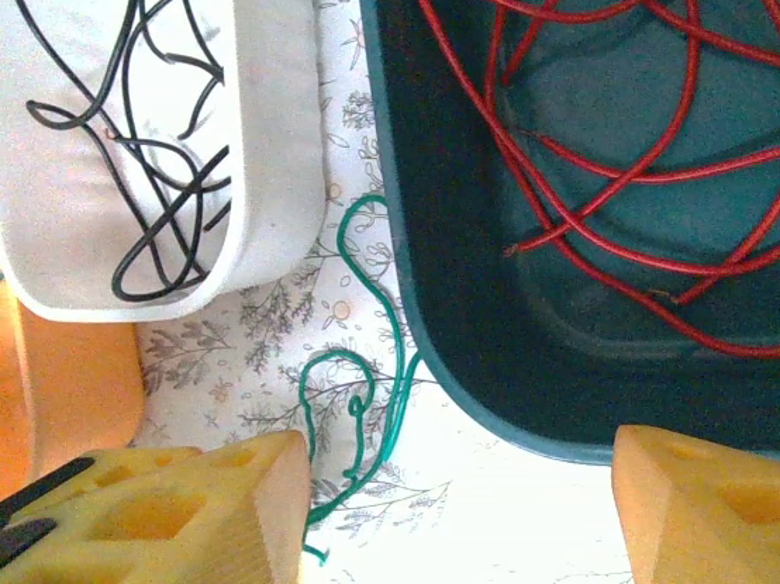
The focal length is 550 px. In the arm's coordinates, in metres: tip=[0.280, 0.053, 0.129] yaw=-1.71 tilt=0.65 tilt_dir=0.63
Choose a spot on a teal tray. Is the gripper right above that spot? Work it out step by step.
Teal tray: pixel (545, 355)
Going straight down, the gripper lands at: (609, 347)
Offset right in the image ~ -0.022 m
Offset up in the image ~ -0.004 m
Image right, in the arm's axes = (cos(yaw), sin(yaw)) = (cos(-1.71), sin(-1.71)) = (-0.139, -0.990)
Image up, in the arm's axes = (-sin(yaw), cos(yaw)) = (0.990, -0.139)
Move = offset right * image right + offset up * image up = -0.022 * (-0.139, -0.990) + (-0.004) * (0.990, -0.139) = (-0.001, 0.022) m
New position = tip + move = (0.280, 0.053) + (-0.001, 0.022) = (0.279, 0.075) m
Distance to move = sqrt((-0.001)**2 + 0.022**2) = 0.022 m
Lined up (within 0.02 m)? 0.022 >= 0.02, so no
